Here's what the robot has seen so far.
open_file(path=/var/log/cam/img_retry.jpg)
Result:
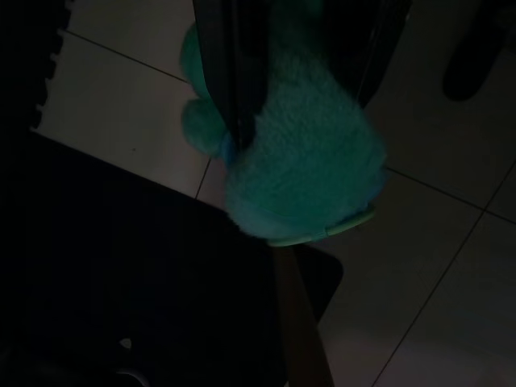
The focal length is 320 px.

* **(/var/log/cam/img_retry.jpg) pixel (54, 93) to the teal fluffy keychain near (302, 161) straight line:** 792 millimeters
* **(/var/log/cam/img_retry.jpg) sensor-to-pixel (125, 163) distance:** 711 millimeters
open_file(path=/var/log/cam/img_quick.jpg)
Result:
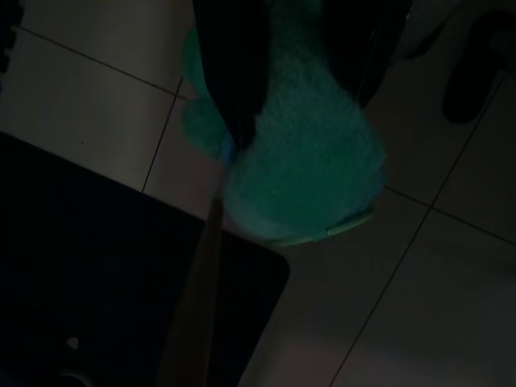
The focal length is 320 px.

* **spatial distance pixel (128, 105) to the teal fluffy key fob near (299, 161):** 701 millimeters
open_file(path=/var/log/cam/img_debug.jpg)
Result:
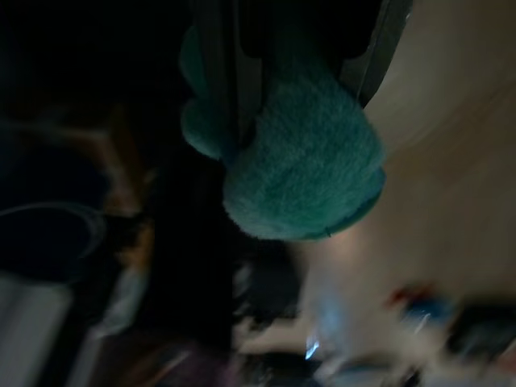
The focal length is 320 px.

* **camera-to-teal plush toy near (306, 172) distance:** 75 millimeters
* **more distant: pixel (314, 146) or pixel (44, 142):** pixel (44, 142)
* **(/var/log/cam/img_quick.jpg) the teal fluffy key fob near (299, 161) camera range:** 73 millimeters
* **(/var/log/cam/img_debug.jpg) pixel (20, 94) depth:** 903 millimeters
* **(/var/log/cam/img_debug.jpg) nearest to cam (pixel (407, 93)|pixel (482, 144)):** pixel (407, 93)
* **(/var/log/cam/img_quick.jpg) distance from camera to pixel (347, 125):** 72 millimeters
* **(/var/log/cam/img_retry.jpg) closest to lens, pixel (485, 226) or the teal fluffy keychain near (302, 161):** the teal fluffy keychain near (302, 161)
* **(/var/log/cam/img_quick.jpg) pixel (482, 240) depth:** 682 millimeters
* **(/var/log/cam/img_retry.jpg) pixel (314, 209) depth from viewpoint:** 82 millimeters
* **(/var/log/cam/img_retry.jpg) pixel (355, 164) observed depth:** 77 millimeters
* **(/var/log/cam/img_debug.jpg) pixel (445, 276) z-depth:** 420 millimeters
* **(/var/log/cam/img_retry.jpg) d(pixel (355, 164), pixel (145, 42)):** 689 millimeters
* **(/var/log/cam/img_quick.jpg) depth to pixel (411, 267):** 714 millimeters
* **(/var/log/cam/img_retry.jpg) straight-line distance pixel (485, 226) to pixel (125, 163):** 810 millimeters
